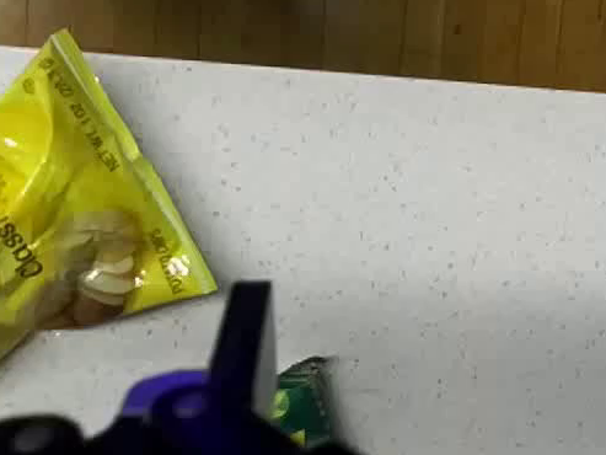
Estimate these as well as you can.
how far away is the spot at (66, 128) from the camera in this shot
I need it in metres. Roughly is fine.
0.38 metres
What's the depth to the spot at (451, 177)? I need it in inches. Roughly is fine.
18 inches
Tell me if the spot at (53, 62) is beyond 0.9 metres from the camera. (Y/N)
N
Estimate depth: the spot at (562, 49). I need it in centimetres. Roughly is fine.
134 centimetres
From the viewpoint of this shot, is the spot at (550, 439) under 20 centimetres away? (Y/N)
N
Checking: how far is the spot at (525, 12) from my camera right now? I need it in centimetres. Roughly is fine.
133 centimetres
